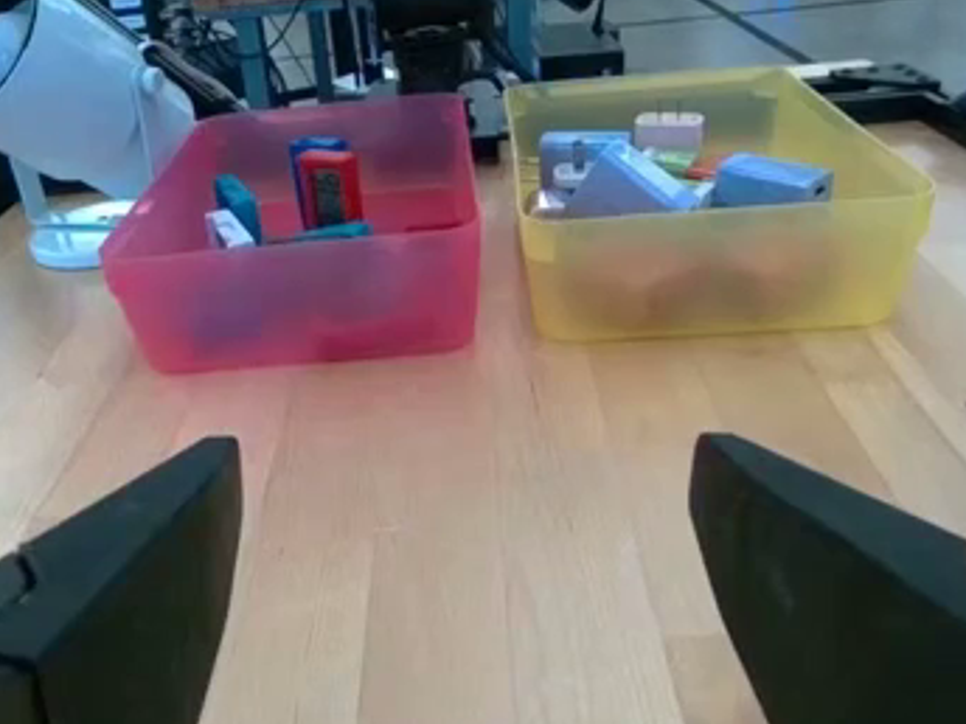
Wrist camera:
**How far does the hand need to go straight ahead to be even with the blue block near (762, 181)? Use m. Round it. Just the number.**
0.38

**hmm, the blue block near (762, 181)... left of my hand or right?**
right

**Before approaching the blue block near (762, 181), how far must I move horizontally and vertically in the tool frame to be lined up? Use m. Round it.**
0.19 right and 0.04 down

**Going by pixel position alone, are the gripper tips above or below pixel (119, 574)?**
above

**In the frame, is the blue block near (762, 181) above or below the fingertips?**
above

